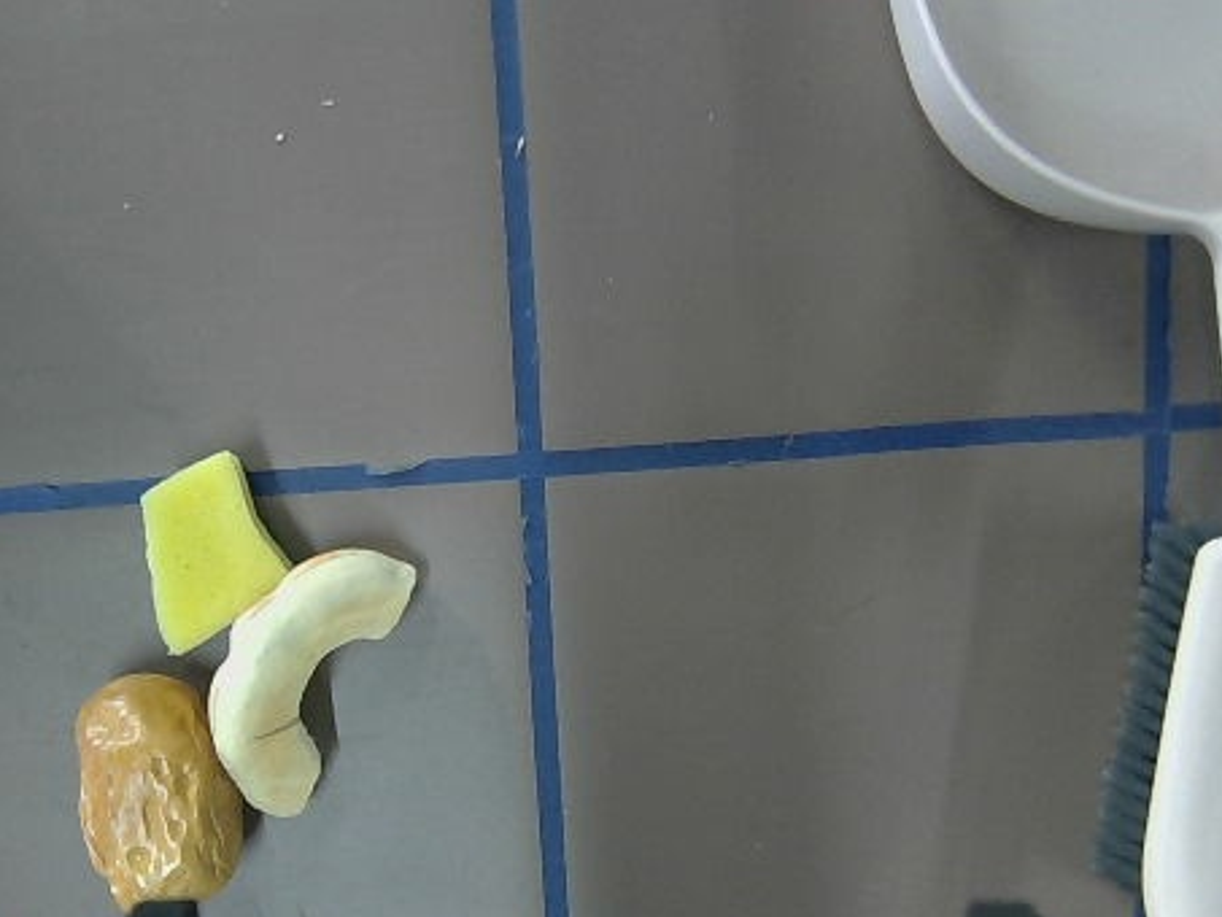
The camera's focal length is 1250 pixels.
the yellow wedge distance to camera: 48.8 cm
the pale curved slice distance to camera: 47.5 cm
breadth of the yellow wedge: 4.9 cm
